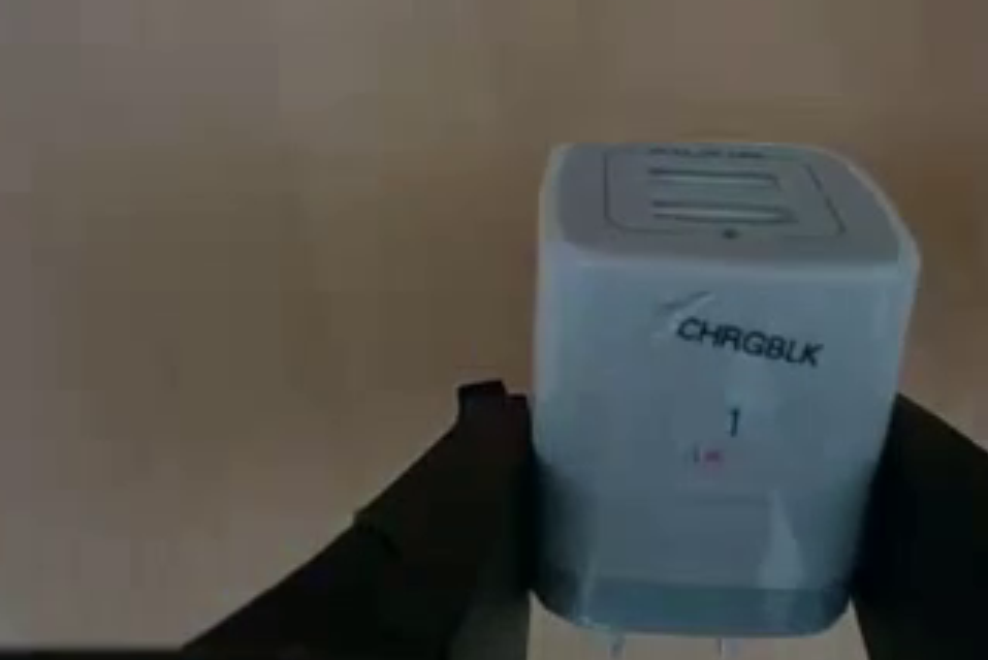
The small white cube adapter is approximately three centimetres in width.
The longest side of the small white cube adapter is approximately five centimetres.
